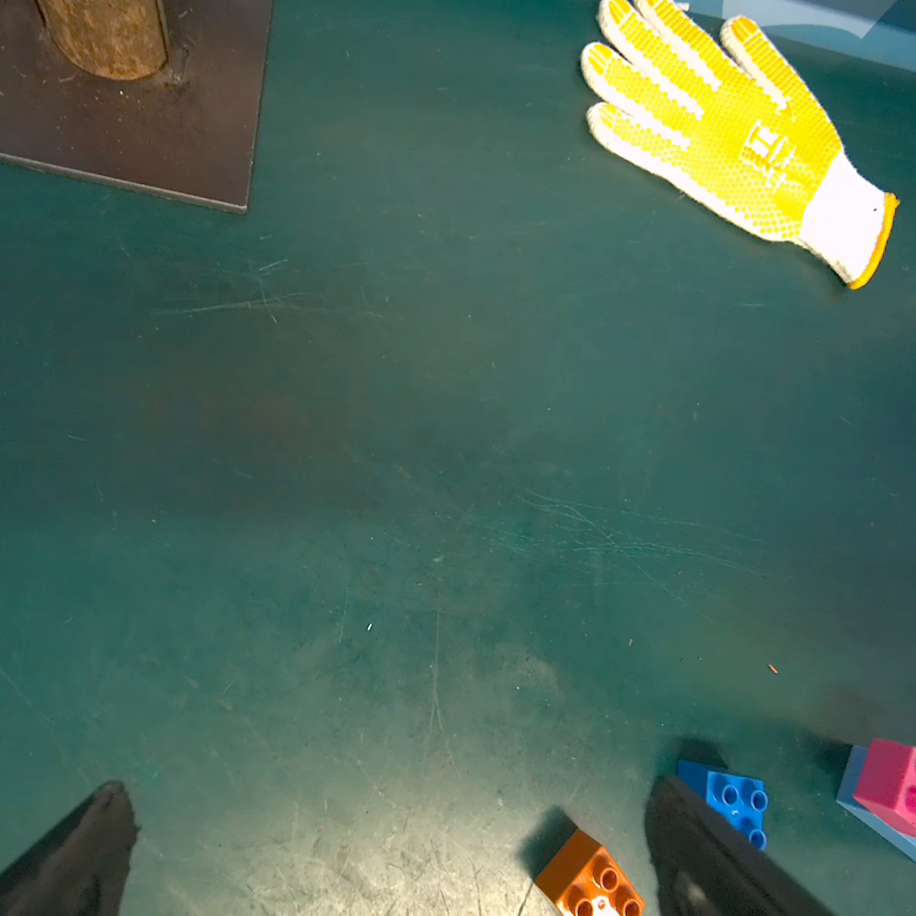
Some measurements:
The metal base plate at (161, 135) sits 28.5cm from the gripper's fingertips.
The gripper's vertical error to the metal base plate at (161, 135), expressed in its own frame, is 11.7cm up.
